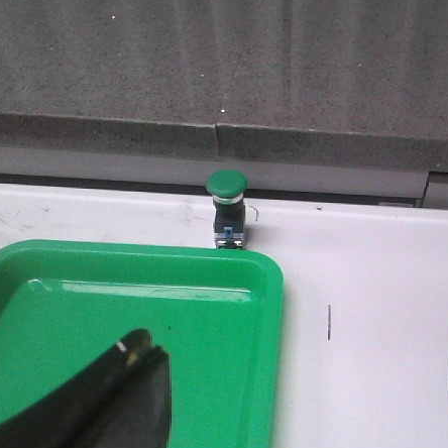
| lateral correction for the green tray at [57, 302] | left |
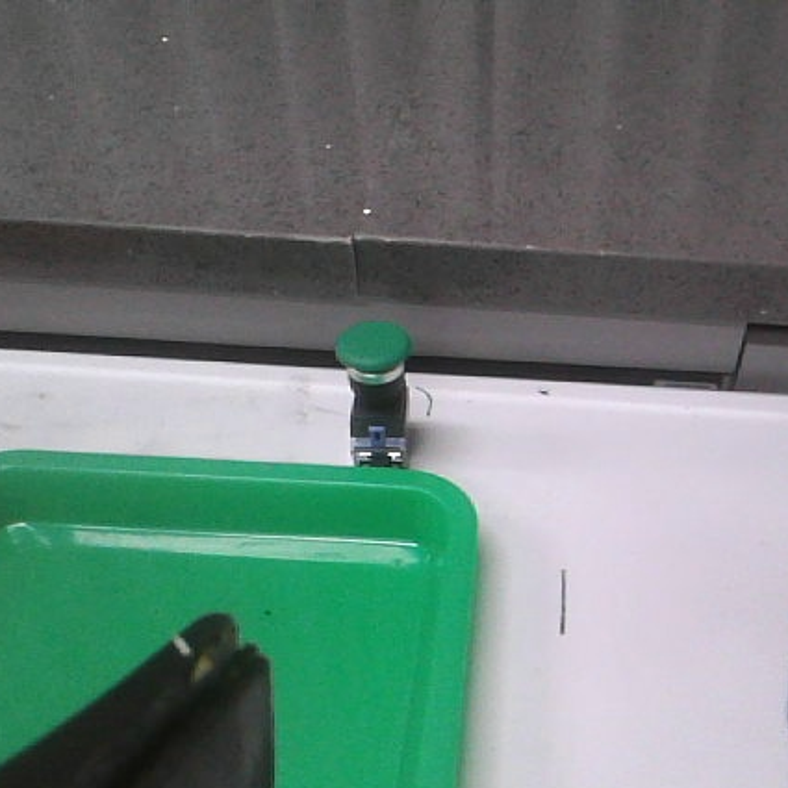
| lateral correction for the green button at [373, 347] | left |
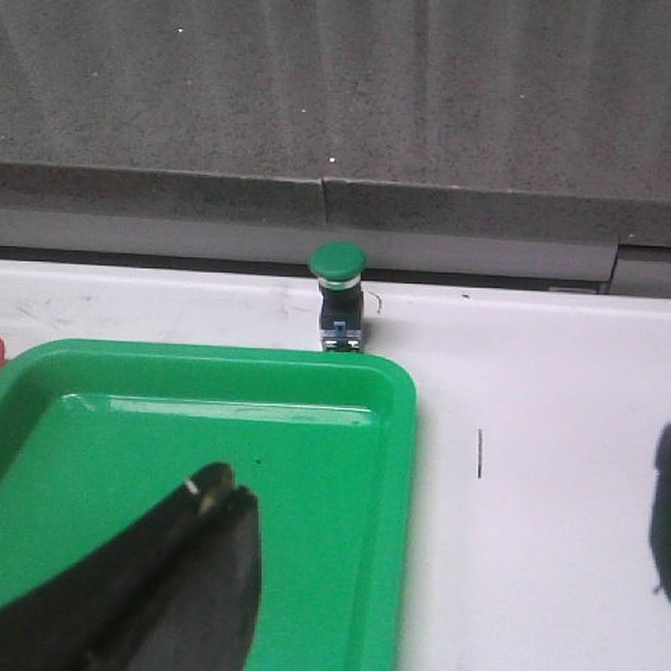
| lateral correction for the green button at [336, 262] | left |
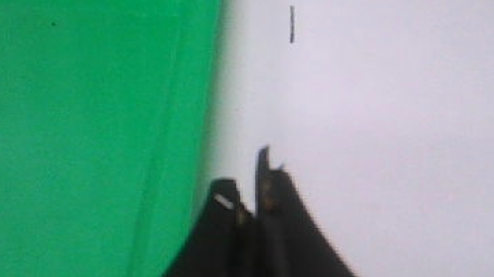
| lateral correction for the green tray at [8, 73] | left |
